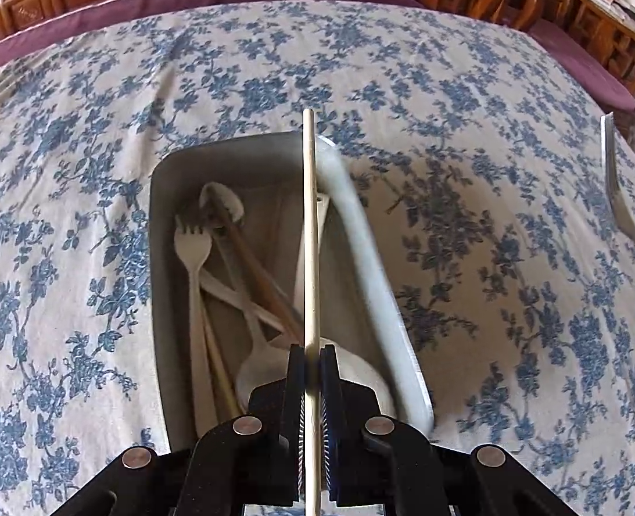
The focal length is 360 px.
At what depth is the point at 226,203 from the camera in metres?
0.252

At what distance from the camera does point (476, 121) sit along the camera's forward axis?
35.0 cm

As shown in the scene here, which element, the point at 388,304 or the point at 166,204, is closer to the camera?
the point at 388,304

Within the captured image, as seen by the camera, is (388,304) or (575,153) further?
(575,153)

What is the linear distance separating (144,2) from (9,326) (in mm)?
948

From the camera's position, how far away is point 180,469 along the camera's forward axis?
0.069 metres

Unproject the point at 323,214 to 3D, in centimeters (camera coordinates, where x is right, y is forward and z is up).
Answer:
(0.4, 24.4, 3.0)

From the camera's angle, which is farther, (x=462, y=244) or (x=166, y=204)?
(x=462, y=244)

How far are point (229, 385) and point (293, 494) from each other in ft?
0.452

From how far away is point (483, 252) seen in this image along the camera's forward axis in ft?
0.865

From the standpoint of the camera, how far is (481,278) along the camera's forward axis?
0.828 ft

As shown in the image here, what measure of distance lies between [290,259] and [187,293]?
0.072 meters

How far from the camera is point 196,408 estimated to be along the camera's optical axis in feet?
0.599

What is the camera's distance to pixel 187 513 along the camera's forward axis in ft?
0.163

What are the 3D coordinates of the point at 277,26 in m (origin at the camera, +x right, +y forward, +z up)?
(-0.053, 0.417, 0.320)

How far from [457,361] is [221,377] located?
15.2 centimetres

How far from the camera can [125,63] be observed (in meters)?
0.359

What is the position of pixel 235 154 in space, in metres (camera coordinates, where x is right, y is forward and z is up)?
(-0.056, 0.234, 0.071)

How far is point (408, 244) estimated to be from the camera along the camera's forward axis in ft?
0.853

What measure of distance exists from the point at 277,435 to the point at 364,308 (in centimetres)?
15.6

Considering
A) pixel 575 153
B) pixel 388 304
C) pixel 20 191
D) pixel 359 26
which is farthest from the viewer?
pixel 359 26

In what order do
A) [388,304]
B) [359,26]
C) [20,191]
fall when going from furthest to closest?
[359,26]
[20,191]
[388,304]

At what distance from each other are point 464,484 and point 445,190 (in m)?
0.264
